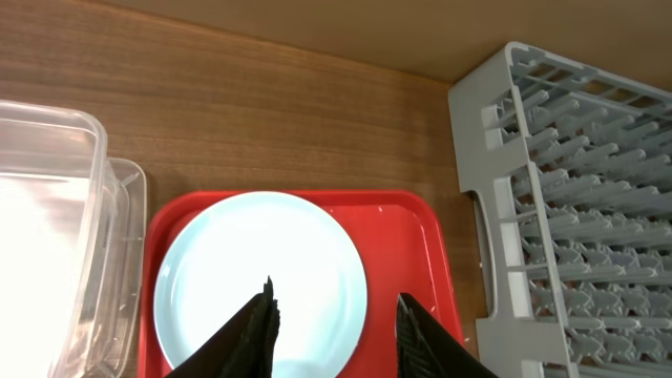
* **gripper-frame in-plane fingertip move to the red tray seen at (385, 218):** right: 2.2 inches, down: 4.9 inches
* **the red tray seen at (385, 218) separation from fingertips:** 11.6 inches
